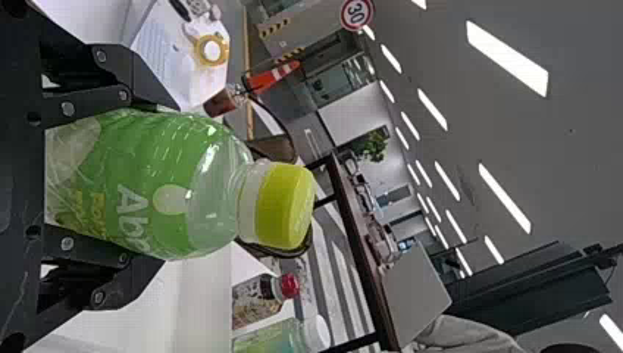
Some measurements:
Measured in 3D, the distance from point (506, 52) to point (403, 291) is 9.3 feet.
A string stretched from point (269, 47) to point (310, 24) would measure 3.7 feet.
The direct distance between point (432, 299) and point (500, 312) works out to 2.5 feet.
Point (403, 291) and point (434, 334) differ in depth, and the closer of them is point (403, 291).
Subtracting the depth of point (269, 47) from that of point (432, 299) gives -22.2 feet.
